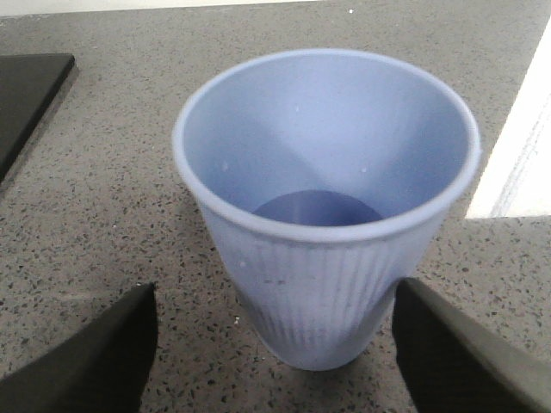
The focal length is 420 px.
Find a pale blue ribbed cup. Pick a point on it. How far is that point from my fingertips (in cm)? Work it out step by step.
Where the fingertips would meet: pixel (281, 312), depth ≈ 11.7 cm
Pale blue ribbed cup: pixel (327, 172), depth ≈ 17.4 cm
Forward = object depth - fingertip depth = 17.4 - 11.7 = 5.7 cm
Right of the fingertips ≈ 1.9 cm
Down from the fingertips ≈ -4.2 cm
Straight-line distance = sqrt(forward^2 + right^2 + down^2) = sqrt(5.7^2 + 1.9^2 + (-4.2)^2) = 7.3 cm
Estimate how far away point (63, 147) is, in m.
0.28
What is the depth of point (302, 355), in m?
0.15
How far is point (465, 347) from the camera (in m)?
0.08
